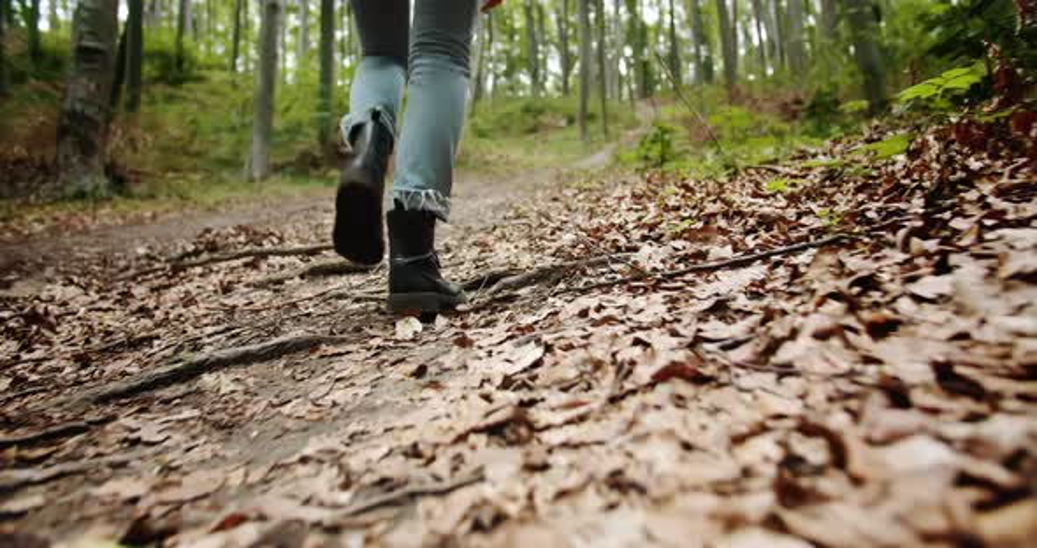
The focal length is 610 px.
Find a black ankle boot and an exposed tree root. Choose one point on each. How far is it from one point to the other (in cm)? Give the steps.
Black ankle boot: at (362, 192), depth ~ 137.3 cm
Exposed tree root: at (195, 367), depth ~ 140.3 cm
Difference across the image ~ 55.6 cm
Depth difference = 140.3 - 137.3 = 3.0 cm
Total distance = sqrt(difference across the image**2 + depth difference**2) = sqrt(55.6**2 + 3.0**2) = 55.7 cm
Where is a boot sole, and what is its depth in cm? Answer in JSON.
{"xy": [357, 223], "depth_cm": 142.0}
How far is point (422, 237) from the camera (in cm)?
149.0
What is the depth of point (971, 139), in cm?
176.1
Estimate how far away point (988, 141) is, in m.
1.738
